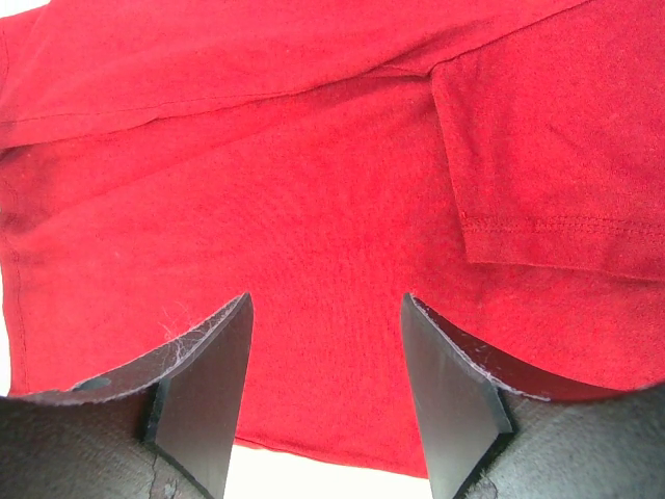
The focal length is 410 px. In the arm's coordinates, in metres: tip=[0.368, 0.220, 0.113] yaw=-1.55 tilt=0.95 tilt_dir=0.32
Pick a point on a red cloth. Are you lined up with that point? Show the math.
Red cloth: at (330, 158)
Where the gripper would land if it went straight down: (388, 289)
Offset right in the image ~ -0.032 m
Offset up in the image ~ 0.078 m
Image right, in the arm's axes = (cos(yaw), sin(yaw)) = (cos(-1.55), sin(-1.55)) = (0.021, -1.000)
Image up, in the arm's axes = (-sin(yaw), cos(yaw)) = (1.000, 0.021)
Move = offset right * image right + offset up * image up = -0.032 * (0.021, -1.000) + 0.078 * (1.000, 0.021) = (0.077, 0.034) m
Goal = tip + move = (0.368, 0.220) + (0.077, 0.034) = (0.445, 0.254) m
Length of the move = sqrt(0.077**2 + 0.034**2) = 0.084 m
Lined up (within 0.02 m)? 0.084 >= 0.02, so no
